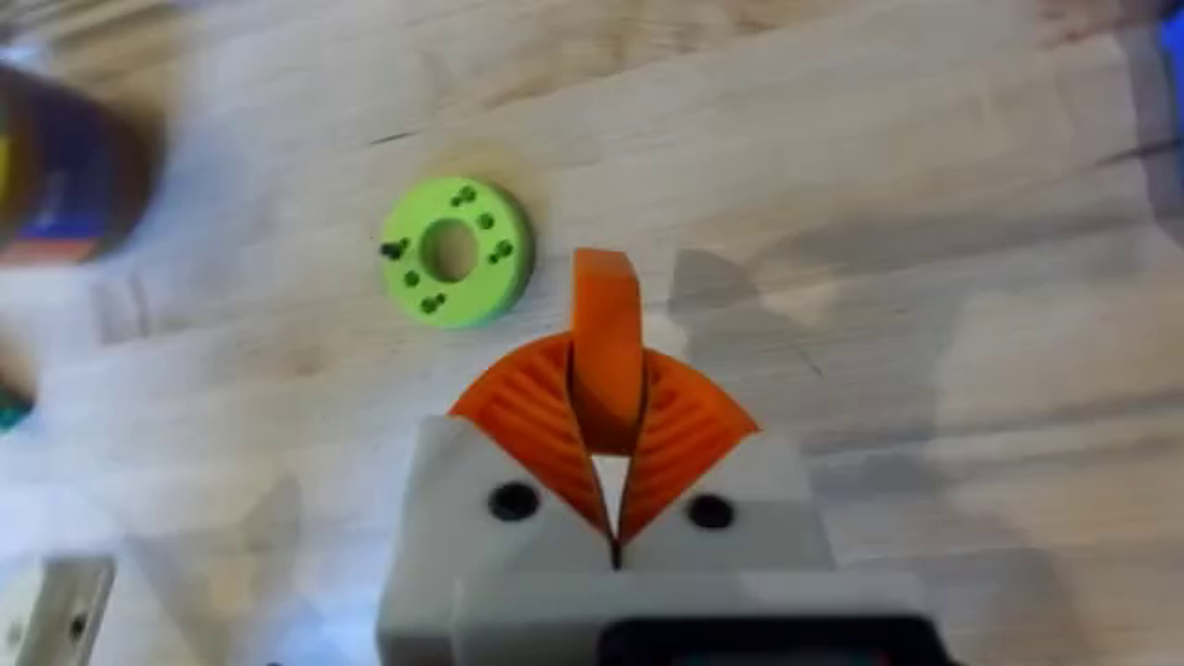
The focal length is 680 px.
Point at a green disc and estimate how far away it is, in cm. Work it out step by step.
Pixel: (450, 204)
Opposite edges: (382, 252), (531, 252)
Apparent size = 531 - 382 = 149 px
True size ≈ 8.7 cm
Depth = focal length · true size / apparent size = 680 · 8.7 / 149 = 39.7 cm
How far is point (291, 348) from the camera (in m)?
0.44
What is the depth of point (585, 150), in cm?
39.0
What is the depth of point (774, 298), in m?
0.37
